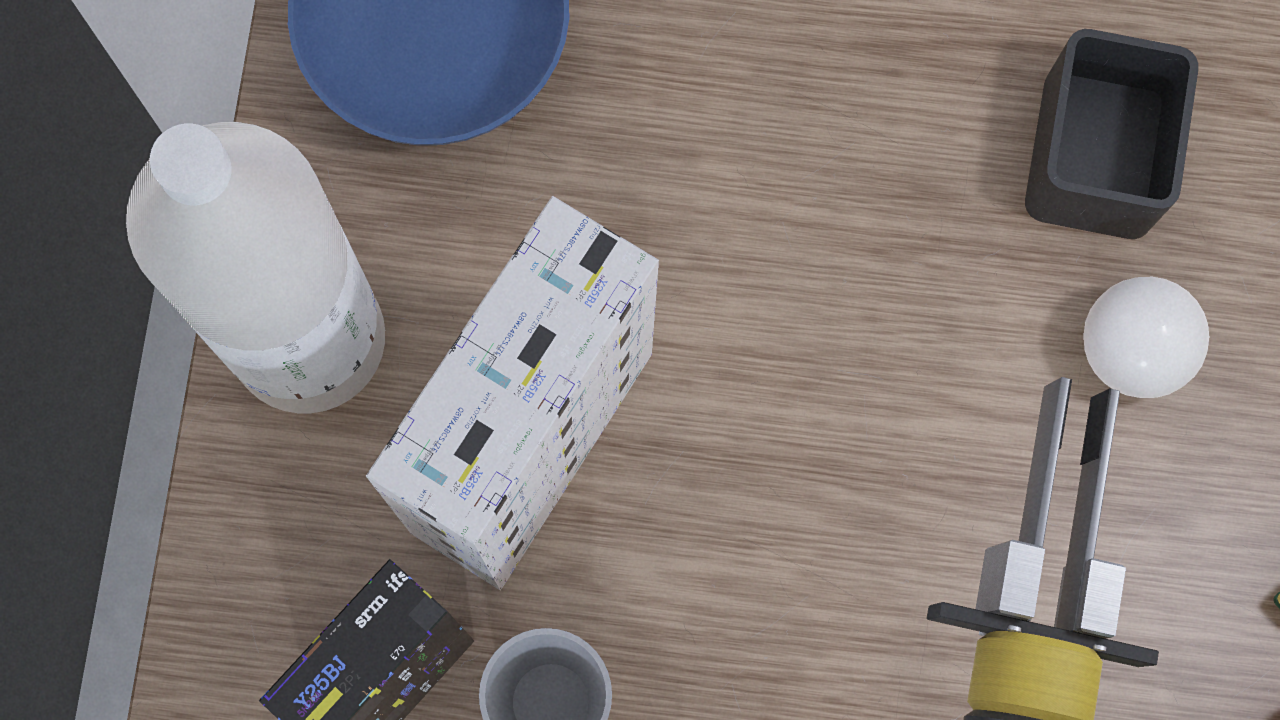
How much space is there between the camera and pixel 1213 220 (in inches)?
43.66

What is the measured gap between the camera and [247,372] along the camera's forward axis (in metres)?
0.985

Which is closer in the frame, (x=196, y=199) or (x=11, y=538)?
(x=196, y=199)

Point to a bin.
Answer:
[1112, 134]

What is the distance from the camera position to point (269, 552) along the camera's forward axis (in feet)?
3.480

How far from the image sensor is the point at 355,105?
1098 mm

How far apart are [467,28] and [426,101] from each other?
5.1cm

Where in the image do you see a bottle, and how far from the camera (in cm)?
(256, 263), 83.6 cm

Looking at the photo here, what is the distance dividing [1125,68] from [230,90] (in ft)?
3.554

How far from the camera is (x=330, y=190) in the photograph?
1.107m

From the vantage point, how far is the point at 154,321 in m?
1.878

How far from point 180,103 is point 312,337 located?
106.2 centimetres

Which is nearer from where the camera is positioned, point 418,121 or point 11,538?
point 418,121

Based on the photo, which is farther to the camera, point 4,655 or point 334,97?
point 4,655

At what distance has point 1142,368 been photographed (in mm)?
1031

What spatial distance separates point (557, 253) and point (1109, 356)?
0.328 metres

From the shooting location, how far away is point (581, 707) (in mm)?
1040

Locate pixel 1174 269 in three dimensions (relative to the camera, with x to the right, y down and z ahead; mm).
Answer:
(305, -52, 1102)

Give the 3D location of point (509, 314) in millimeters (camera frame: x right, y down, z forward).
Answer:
(-60, -21, 888)
